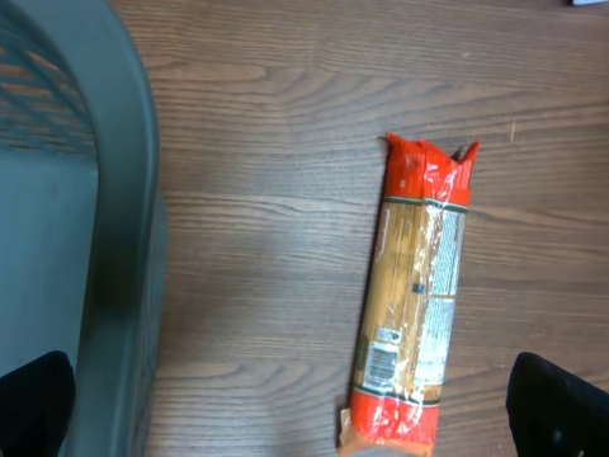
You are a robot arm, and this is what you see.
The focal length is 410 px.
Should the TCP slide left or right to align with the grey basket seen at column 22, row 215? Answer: left
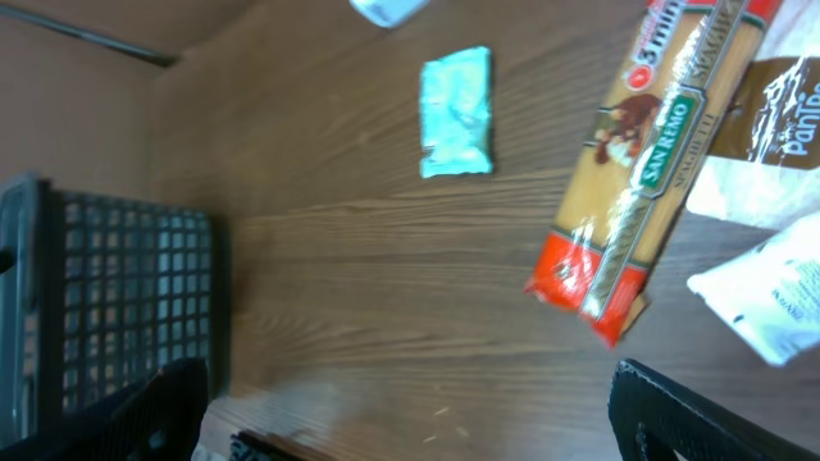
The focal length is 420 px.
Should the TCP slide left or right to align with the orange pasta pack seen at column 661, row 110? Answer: right
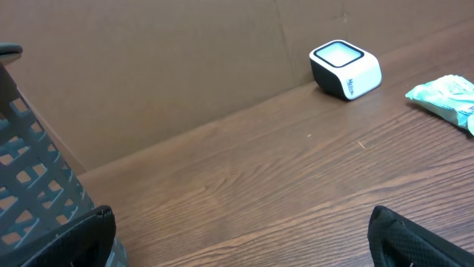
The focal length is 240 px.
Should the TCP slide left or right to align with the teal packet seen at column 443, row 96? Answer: right
